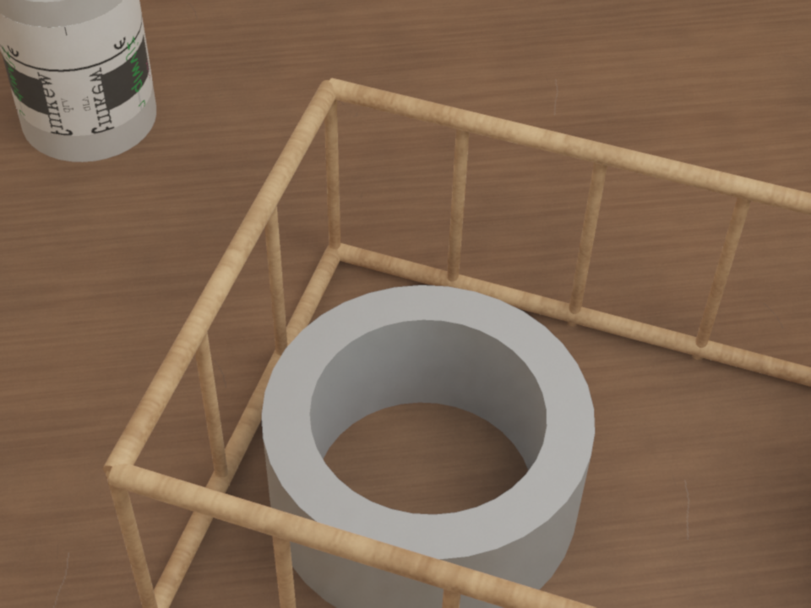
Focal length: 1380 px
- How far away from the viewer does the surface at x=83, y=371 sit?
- Roughly 50.9 cm.
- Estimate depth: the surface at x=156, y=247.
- Roughly 54.8 cm.
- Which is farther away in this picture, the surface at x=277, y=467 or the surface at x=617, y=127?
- The surface at x=617, y=127.
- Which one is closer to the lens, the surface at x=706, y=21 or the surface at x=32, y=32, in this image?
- The surface at x=32, y=32.
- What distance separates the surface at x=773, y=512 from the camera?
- Roughly 47.6 cm.
